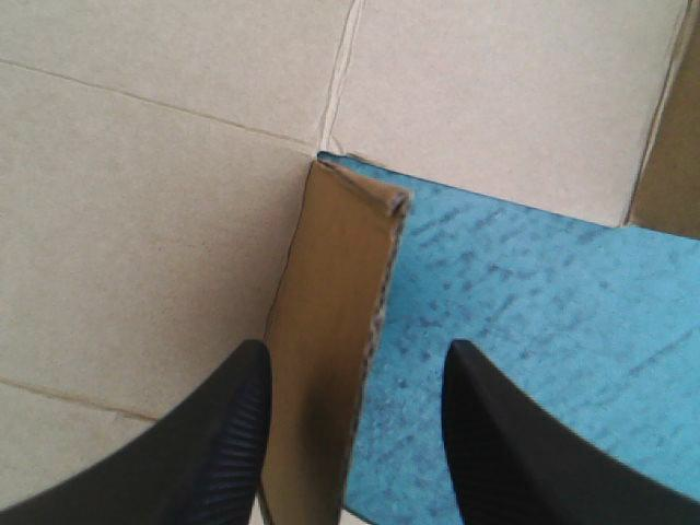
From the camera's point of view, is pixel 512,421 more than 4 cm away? yes
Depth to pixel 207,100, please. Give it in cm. about 17.1 cm
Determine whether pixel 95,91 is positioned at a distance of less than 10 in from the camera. yes
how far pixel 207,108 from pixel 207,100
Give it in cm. about 0.3 cm
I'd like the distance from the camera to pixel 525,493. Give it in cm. about 7.1 cm
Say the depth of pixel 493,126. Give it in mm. about 175 mm
